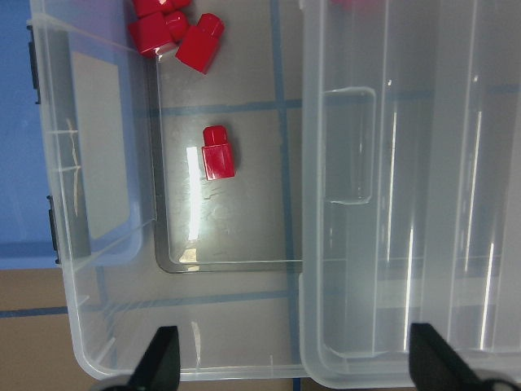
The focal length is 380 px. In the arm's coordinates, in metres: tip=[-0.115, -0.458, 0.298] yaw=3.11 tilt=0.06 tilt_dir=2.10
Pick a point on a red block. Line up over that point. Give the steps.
Red block: at (217, 155)
Where the gripper would land: (267, 204)
Error right in the image ~ -0.053 m
Error up in the image ~ 0.063 m
Image right, in the arm's axes = (cos(yaw), sin(yaw)) = (cos(3.11), sin(3.11)) = (-1.000, 0.032)
Image up, in the arm's axes = (-sin(yaw), cos(yaw)) = (-0.032, -1.000)
Move = error right * image right + error up * image up = -0.053 * (-1.000, 0.032) + 0.063 * (-0.032, -1.000) = (0.051, -0.065) m
Target = tip + move = (-0.115, -0.458) + (0.051, -0.065) = (-0.064, -0.523) m
Length of the move = sqrt(0.051**2 + (-0.065)**2) = 0.083 m
Lined up before moving (within 0.02 m)? 0.083 >= 0.02, so no
